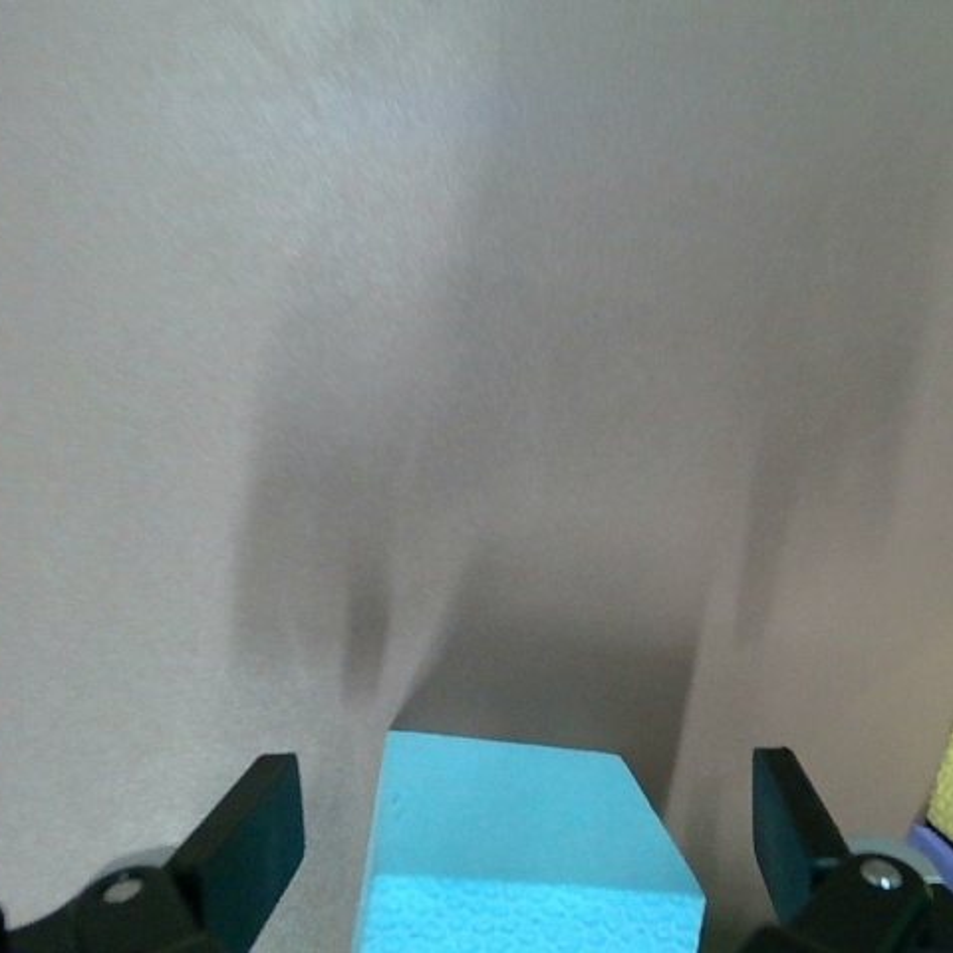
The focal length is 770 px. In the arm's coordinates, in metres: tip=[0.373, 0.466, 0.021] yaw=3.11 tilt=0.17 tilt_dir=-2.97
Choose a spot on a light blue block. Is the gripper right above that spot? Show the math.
Light blue block: at (519, 848)
Spot straight below the gripper: (515, 712)
Offset right in the picture ≈ -0.004 m
Offset up in the picture ≈ -0.005 m
Picture right, in the arm's axes = (cos(yaw), sin(yaw)) = (cos(3.11), sin(3.11)) = (-1.000, 0.032)
Picture up, in the arm's axes = (-sin(yaw), cos(yaw)) = (-0.032, -1.000)
Move = offset right × picture right + offset up × picture up = -0.004 × (-1.000, 0.032) + (-0.005) × (-0.032, -1.000) = (0.004, 0.005) m
New position = tip + move = (0.373, 0.466) + (0.004, 0.005) = (0.377, 0.471) m
Distance to move = √(0.004² + 0.005²) = 0.006 m
Lined up (within 0.02 m)? 0.006 < 0.02, so yes
